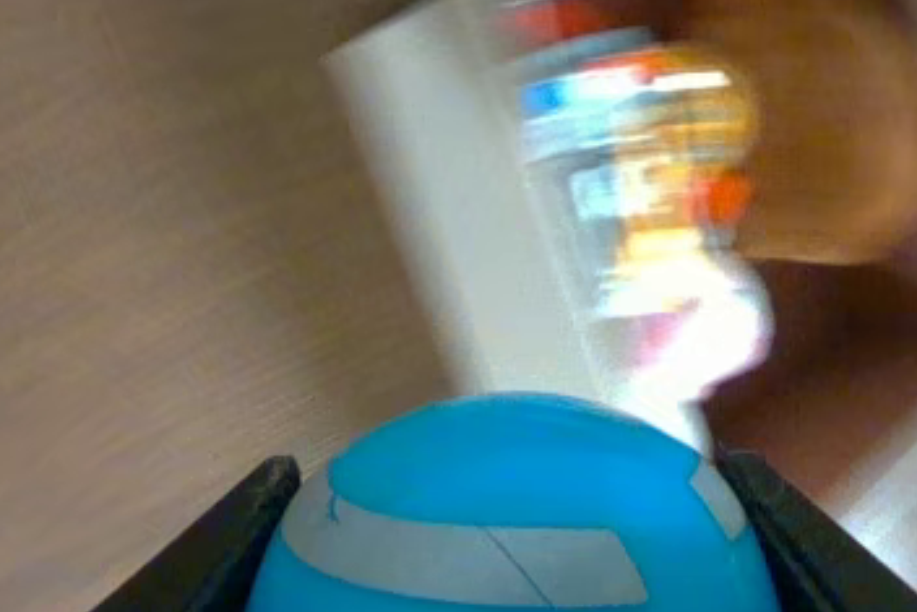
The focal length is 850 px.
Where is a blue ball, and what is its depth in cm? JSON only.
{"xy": [519, 535], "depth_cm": 7.2}
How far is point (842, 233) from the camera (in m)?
0.296
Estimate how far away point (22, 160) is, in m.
0.224
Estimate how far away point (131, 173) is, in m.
0.238
